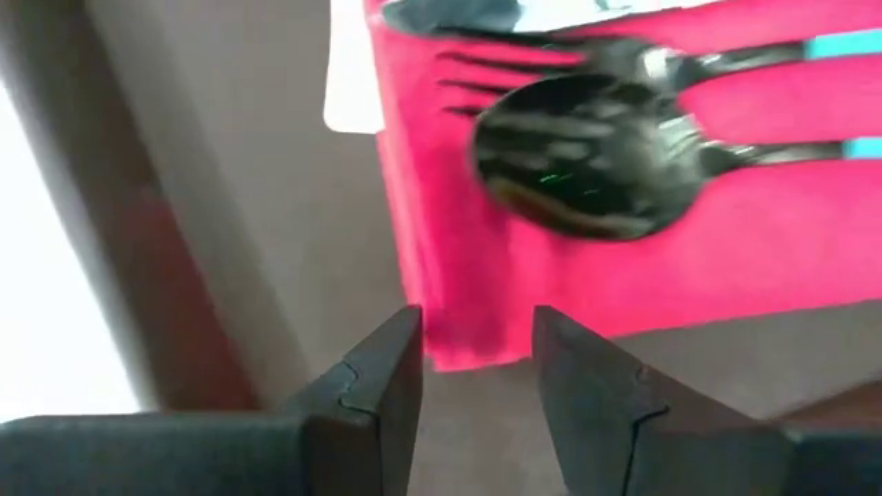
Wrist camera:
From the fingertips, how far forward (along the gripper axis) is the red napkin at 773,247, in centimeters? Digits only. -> 1.7
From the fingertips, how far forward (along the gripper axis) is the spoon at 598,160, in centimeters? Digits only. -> 2.5
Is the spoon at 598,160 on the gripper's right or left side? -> right
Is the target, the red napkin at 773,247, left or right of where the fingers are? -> right
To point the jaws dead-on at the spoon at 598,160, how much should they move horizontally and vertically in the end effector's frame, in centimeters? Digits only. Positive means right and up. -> [3.2, 3.7]
